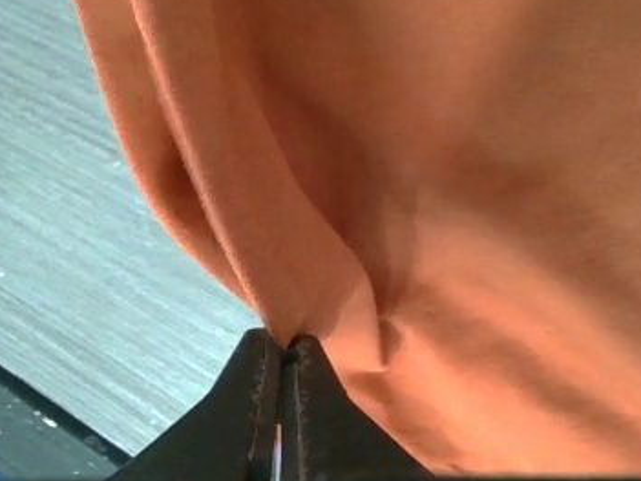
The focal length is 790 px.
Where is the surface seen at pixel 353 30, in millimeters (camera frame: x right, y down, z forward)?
(7, -45, 170)

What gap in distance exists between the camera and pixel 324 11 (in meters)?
0.170

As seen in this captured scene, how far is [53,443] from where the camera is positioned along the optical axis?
31.3 centimetres

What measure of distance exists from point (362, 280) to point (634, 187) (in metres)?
0.058

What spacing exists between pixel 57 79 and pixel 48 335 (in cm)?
10.2

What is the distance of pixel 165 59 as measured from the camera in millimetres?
139

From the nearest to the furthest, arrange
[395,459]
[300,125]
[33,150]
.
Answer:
[395,459], [300,125], [33,150]

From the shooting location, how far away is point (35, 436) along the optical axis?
31.6 centimetres

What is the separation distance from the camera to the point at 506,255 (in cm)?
17.1

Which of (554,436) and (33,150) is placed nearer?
(554,436)

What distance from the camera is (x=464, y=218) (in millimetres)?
174

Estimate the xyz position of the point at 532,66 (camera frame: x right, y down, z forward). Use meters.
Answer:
(0.041, -0.034, 0.155)

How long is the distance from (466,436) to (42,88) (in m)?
0.154

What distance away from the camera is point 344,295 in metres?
0.163

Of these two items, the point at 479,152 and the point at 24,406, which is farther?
the point at 24,406

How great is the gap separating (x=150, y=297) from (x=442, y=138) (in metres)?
0.117

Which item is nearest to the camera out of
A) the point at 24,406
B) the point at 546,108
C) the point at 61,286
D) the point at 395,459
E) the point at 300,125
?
the point at 395,459

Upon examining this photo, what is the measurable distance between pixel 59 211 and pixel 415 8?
141 millimetres

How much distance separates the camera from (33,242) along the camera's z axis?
0.866 feet

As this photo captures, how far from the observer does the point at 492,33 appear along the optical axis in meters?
0.157

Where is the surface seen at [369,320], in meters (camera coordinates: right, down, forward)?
(0.011, 0.018, 0.182)

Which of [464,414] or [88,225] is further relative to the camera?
[88,225]
